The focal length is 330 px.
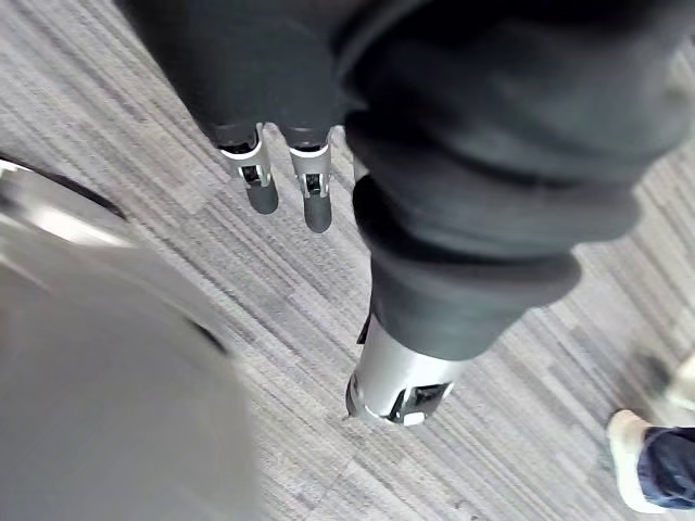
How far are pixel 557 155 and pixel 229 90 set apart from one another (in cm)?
6.4

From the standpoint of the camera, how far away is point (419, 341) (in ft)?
0.28

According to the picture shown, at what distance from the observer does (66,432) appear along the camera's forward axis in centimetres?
9.1

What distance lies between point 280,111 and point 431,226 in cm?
4.3

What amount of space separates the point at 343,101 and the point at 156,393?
0.400 feet

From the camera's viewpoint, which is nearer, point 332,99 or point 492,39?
point 492,39

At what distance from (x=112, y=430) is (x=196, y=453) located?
0.099 ft

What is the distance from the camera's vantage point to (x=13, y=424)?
3.36 inches

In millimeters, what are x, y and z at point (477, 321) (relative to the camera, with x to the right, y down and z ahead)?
(26, 10, 71)

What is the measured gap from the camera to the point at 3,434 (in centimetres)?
8.1

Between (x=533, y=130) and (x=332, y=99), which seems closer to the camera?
(x=533, y=130)

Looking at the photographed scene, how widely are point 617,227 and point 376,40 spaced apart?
0.05 m

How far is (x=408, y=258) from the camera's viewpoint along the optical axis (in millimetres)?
69

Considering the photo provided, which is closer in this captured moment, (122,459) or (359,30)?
(359,30)

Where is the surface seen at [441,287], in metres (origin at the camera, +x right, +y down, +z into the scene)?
(0.018, 0.003, 0.070)

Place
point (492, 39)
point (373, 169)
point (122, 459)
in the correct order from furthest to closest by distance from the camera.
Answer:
point (122, 459) > point (373, 169) > point (492, 39)

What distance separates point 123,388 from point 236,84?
0.355ft

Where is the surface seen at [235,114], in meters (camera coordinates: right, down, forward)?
(-0.029, -0.038, 0.079)

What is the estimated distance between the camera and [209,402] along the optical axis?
0.462 feet

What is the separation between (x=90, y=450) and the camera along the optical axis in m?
0.09

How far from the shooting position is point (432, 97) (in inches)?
1.97

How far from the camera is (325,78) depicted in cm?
6.0

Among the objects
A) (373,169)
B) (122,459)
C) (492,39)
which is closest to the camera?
(492,39)
